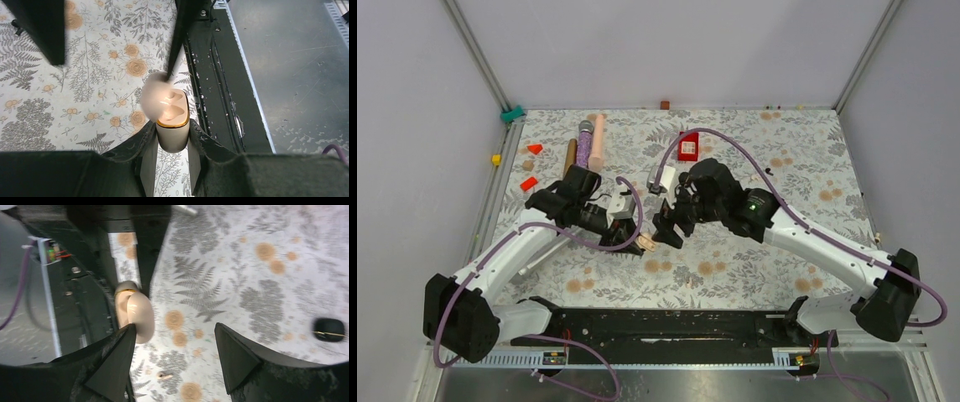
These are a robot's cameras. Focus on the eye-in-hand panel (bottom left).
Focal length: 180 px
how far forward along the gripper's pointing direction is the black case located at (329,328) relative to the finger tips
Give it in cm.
9.2 centimetres
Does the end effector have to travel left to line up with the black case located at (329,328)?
nope
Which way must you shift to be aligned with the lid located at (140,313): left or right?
left
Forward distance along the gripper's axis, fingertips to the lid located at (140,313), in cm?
0.7 centimetres
